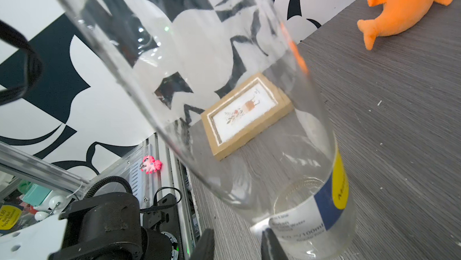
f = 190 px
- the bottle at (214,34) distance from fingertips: 9 cm
